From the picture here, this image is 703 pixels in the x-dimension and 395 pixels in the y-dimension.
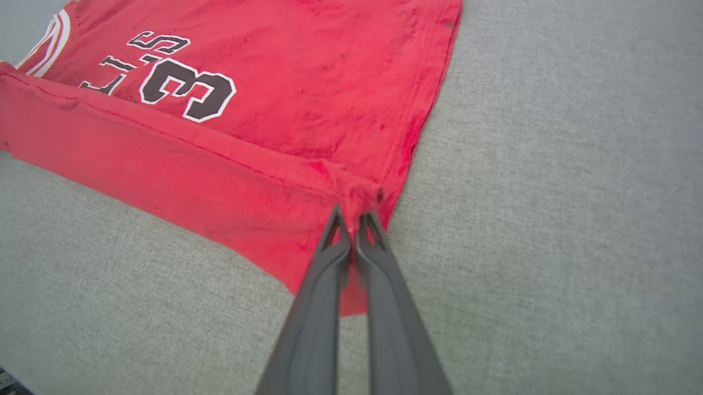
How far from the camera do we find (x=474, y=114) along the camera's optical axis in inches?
6.91

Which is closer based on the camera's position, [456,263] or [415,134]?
[456,263]

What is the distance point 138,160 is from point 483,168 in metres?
0.23

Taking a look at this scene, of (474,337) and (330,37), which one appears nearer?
(474,337)

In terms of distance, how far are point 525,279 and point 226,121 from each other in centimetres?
21.1

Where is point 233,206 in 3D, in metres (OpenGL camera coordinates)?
(-0.071, -0.007, -0.165)

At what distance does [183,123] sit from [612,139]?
28.3 cm

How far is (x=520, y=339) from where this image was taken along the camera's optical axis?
12.8 cm

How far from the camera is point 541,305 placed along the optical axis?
5.20 inches

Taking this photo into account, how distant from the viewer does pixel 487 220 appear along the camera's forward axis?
149mm

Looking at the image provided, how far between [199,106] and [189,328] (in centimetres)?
15.2

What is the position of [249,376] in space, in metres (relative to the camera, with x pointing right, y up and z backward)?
(-0.053, -0.097, -0.139)

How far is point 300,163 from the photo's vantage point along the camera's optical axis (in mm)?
162

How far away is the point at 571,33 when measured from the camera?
201 millimetres

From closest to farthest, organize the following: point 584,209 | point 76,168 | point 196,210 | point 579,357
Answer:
point 579,357
point 584,209
point 196,210
point 76,168

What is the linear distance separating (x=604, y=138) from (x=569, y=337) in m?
0.12

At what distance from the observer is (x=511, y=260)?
14.1 cm

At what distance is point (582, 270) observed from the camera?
5.33 inches

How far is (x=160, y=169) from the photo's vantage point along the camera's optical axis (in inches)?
7.21

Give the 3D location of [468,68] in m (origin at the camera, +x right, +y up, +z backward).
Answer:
(0.086, 0.090, -0.191)

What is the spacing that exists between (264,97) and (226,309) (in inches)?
5.64

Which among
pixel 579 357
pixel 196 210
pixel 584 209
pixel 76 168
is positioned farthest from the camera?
pixel 76 168

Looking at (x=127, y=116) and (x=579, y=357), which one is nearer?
(x=579, y=357)
